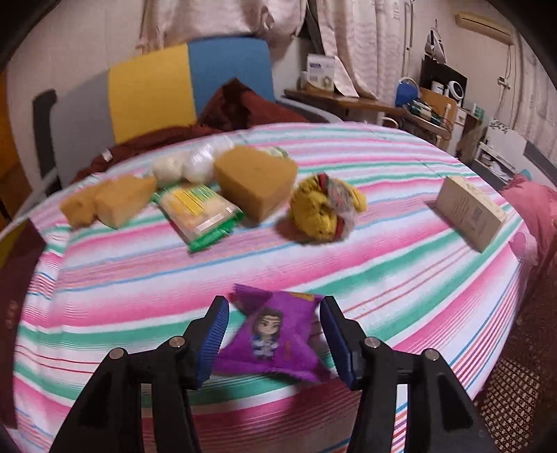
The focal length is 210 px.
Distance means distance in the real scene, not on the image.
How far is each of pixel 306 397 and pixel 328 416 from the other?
0.017 m

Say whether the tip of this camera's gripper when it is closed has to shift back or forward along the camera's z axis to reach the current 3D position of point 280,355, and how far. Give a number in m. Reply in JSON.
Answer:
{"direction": "back", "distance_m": 0.034}

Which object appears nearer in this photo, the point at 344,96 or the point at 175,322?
the point at 175,322

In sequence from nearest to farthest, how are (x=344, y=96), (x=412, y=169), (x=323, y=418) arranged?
(x=323, y=418), (x=412, y=169), (x=344, y=96)

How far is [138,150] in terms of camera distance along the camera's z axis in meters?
0.642

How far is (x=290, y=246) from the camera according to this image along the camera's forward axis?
175mm

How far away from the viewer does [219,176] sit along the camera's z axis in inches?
7.76

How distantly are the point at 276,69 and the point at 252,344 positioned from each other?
4.602 feet

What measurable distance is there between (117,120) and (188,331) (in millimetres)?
991

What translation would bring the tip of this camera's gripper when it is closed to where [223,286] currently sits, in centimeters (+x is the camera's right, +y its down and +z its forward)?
(-3.7, -0.6, 1.7)

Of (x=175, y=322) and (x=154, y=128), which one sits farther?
(x=154, y=128)

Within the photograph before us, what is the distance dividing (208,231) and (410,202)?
0.237 m

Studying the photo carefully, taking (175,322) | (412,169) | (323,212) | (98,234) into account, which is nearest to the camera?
(175,322)

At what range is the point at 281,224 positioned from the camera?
195 millimetres

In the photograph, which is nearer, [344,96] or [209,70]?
[209,70]

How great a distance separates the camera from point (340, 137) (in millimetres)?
393

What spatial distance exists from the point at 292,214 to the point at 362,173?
166mm

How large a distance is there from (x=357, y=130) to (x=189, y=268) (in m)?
0.503

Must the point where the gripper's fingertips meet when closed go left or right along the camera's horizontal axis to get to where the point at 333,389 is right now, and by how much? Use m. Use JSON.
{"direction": "right", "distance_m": 0.032}

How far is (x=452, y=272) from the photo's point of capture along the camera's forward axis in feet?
0.473

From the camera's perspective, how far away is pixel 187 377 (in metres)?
0.058

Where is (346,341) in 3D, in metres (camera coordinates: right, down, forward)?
(0.029, 0.040, 0.076)

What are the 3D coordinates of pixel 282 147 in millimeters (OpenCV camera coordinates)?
(16, -162, 336)

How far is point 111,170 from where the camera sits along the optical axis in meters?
0.323

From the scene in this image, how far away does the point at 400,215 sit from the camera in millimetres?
206

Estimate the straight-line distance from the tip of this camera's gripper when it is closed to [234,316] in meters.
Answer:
0.028

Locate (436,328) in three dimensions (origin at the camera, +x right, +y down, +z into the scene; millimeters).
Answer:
(118, 61, 112)
